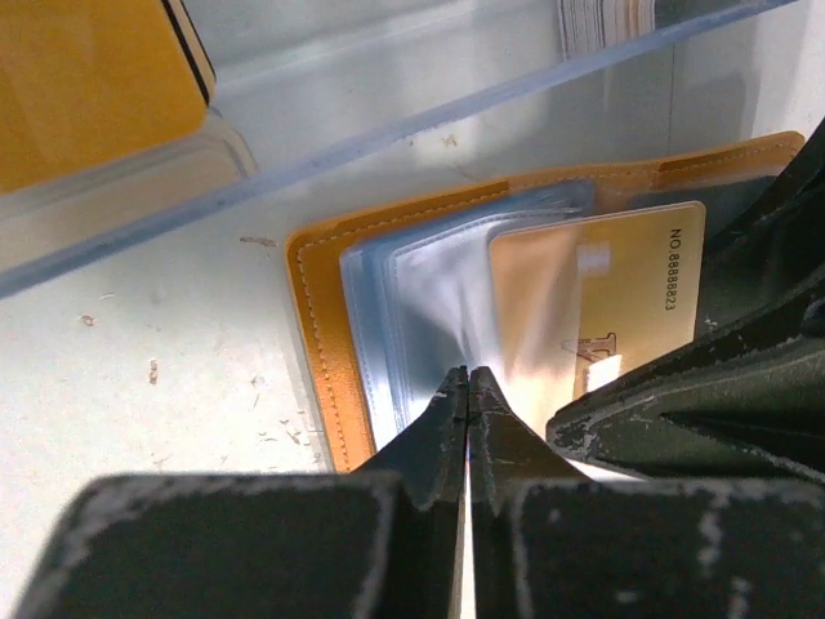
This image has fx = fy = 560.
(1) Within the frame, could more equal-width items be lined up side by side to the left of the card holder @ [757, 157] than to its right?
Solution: yes
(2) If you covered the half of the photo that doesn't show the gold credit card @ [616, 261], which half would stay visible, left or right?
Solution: right
